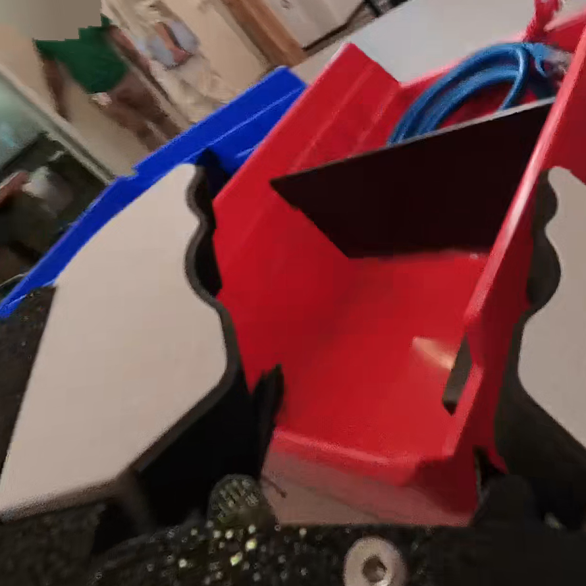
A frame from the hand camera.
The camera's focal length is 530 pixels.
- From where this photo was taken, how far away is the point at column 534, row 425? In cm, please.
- The depth is 6.9 centimetres.
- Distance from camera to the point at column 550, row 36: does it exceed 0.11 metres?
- Yes.
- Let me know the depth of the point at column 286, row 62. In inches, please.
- It's about 151.4 inches away.
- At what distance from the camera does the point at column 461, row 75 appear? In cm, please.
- I'd estimate 29.7 centimetres.
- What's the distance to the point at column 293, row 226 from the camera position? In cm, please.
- The camera is 32.4 centimetres from the point at column 293, row 226.
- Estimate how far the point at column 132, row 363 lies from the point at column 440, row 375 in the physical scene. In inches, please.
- Approximately 7.2 inches.
